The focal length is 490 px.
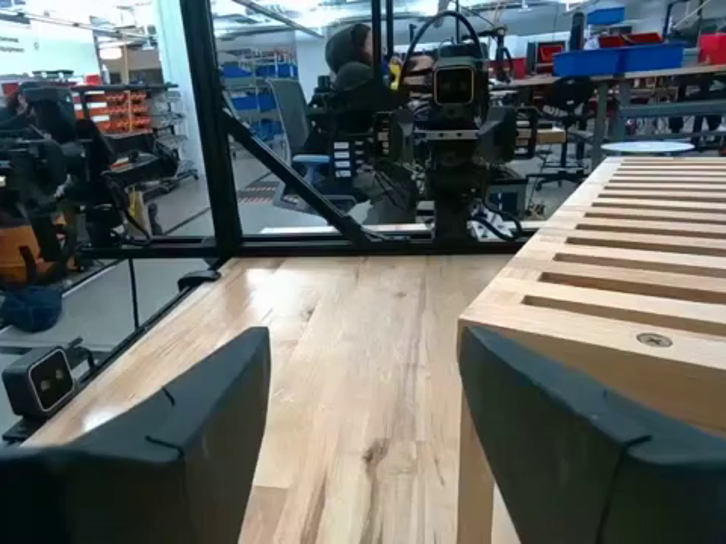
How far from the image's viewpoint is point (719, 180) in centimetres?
36.7

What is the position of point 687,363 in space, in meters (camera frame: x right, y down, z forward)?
(0.090, 0.025, 0.145)

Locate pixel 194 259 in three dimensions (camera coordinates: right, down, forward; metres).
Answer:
(-0.290, -0.022, 0.822)

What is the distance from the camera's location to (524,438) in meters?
0.082

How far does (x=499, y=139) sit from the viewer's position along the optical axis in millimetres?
539

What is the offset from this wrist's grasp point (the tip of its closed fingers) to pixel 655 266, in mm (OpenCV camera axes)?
(126, -21, 115)

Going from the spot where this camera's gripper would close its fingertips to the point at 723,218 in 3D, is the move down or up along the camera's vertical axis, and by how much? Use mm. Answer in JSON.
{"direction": "up", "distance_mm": 48}

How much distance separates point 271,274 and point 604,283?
561 mm

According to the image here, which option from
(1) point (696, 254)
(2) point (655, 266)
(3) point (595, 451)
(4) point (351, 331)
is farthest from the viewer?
(4) point (351, 331)

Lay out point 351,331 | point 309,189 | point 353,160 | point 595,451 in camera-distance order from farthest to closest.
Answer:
point 353,160, point 309,189, point 351,331, point 595,451

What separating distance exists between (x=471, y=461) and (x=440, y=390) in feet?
0.825

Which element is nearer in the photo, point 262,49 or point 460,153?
point 460,153

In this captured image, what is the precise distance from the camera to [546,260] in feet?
0.764

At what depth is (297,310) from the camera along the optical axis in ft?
1.957

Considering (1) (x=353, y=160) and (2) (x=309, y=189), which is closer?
(2) (x=309, y=189)

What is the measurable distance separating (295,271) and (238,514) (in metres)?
0.654

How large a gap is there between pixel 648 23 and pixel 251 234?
4747mm

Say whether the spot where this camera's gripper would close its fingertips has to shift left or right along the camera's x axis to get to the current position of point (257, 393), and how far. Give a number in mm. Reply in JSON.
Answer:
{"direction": "left", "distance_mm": 21}

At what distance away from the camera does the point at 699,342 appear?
156 millimetres

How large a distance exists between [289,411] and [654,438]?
0.367 metres

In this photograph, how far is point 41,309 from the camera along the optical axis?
2.295 metres

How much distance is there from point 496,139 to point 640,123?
13.938ft

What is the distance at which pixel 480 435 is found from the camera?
0.321ft

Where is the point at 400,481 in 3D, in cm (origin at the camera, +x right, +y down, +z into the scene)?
(2.4, 13.9, 32.8)

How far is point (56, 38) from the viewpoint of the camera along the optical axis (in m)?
4.491

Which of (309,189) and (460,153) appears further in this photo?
(309,189)

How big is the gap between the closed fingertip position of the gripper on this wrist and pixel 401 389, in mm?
333
